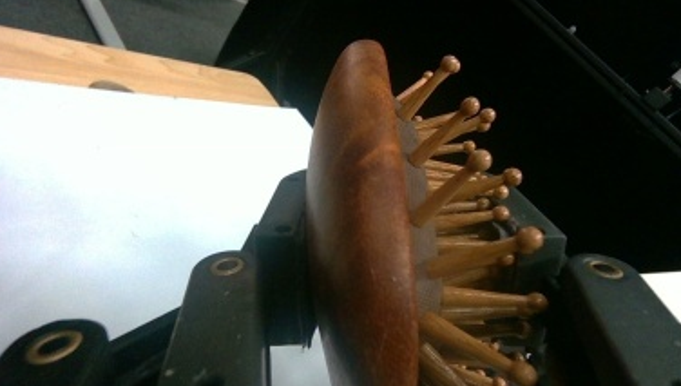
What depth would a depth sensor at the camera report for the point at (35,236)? 24.7 cm.
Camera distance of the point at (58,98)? 32.5 cm.
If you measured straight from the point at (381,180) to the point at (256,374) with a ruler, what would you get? 3.5 cm.
